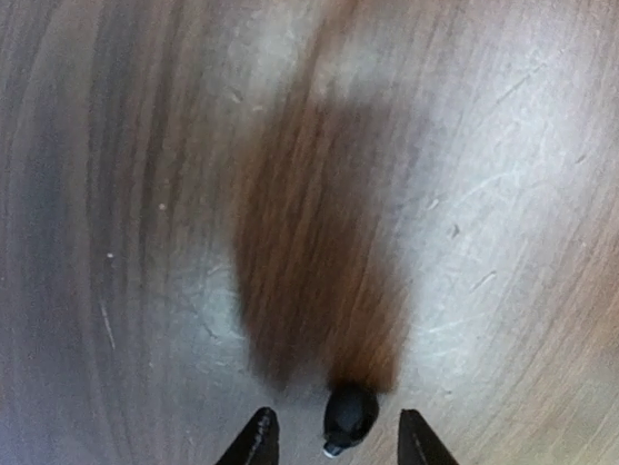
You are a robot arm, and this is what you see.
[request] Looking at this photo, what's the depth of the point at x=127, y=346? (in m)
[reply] That's 0.102 meters.
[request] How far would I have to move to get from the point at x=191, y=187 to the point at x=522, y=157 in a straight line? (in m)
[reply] Close to 0.081 meters.
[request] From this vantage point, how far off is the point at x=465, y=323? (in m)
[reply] Looks like 0.093 meters.
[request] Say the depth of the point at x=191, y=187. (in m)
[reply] Its depth is about 0.087 meters.
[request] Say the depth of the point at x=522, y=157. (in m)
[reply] Somewhere near 0.079 meters.
